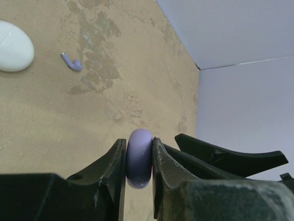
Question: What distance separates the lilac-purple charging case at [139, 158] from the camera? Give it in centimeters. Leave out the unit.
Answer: 13.1

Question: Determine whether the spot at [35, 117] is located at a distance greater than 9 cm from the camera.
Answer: yes

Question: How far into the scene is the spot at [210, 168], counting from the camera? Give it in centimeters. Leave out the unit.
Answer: 14.4

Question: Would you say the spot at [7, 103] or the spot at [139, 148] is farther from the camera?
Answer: spot at [7, 103]

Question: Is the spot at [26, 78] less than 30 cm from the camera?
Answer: yes

